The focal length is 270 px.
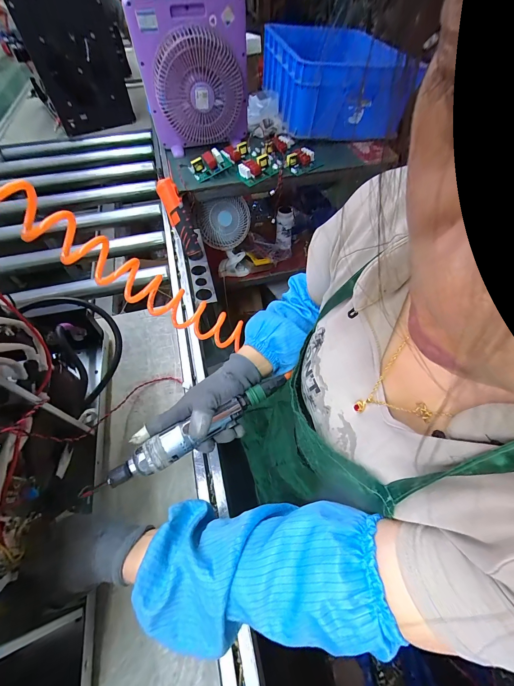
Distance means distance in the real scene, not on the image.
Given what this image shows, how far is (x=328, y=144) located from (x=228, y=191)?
379 millimetres

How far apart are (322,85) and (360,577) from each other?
3.809ft

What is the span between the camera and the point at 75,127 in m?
1.00

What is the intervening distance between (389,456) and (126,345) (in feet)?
1.66

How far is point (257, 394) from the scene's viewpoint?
15.06 inches

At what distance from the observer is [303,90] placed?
861 mm

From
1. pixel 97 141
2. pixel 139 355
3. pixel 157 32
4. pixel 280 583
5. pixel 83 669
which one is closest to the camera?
pixel 280 583

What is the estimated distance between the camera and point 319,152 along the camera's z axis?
887 mm

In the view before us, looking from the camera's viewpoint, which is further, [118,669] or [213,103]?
[213,103]

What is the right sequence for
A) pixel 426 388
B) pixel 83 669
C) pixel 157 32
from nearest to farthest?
pixel 426 388, pixel 83 669, pixel 157 32

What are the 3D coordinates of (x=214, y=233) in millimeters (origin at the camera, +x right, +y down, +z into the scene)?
(-160, -410, 1026)

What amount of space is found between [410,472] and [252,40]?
227.8 centimetres

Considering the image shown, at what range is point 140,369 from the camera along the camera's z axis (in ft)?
1.72

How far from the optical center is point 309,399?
30.3 centimetres

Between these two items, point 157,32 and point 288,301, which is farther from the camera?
point 157,32

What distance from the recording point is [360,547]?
221mm

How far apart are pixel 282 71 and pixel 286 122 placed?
19.5 centimetres

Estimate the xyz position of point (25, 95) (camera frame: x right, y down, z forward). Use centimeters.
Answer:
(-109.9, -117.8, 130.0)

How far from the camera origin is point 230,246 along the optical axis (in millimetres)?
1076

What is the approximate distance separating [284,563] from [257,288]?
1.12 metres

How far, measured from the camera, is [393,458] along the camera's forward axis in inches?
8.40

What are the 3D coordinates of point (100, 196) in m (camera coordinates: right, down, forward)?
(-0.514, -0.482, 0.898)

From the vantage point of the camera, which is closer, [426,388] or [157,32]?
[426,388]
